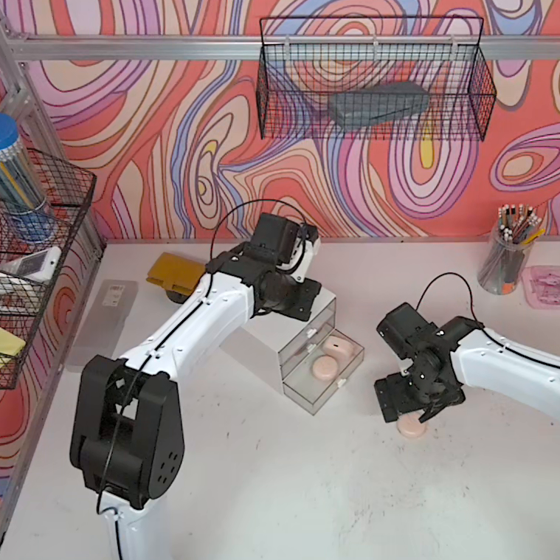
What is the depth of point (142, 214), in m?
1.206
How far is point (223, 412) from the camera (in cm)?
96.3
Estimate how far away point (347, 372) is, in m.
0.979
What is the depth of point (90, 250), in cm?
123.3
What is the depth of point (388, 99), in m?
0.898
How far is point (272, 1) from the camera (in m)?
0.883
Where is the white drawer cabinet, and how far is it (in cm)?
(270, 339), 88.2 cm
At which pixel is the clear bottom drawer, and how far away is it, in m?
(313, 367), 0.997 m
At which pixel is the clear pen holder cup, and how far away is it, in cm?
(507, 250), 105.5 cm
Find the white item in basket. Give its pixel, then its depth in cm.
(39, 265), 74.4 cm
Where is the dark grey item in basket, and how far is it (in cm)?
(375, 102), 90.0 cm
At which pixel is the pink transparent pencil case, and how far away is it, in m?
(545, 287), 1.139 m
